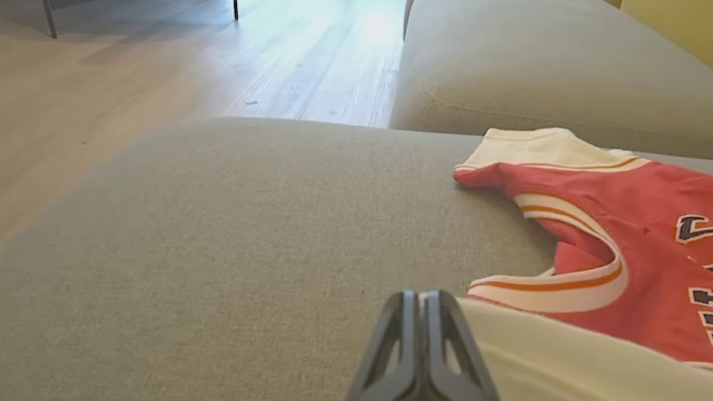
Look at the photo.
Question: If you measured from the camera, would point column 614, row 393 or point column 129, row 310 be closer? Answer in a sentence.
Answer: Of point column 614, row 393 and point column 129, row 310, the shallower in depth is point column 614, row 393.

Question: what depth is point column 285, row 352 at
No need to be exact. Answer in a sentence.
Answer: In this image, the depth of point column 285, row 352 is roughly 24 centimetres.

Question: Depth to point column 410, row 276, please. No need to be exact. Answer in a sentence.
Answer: The z-distance from the camera to point column 410, row 276 is 29 centimetres.

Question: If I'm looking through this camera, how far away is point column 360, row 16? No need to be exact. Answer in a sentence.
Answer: As far as I can tell, point column 360, row 16 is 248 centimetres from the camera.

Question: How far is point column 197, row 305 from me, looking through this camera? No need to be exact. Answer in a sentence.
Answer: Along the camera's viewing axis, point column 197, row 305 is 27 centimetres out.

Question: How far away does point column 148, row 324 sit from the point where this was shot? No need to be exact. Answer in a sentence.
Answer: Relative to the camera, point column 148, row 324 sits at a depth of 26 centimetres.

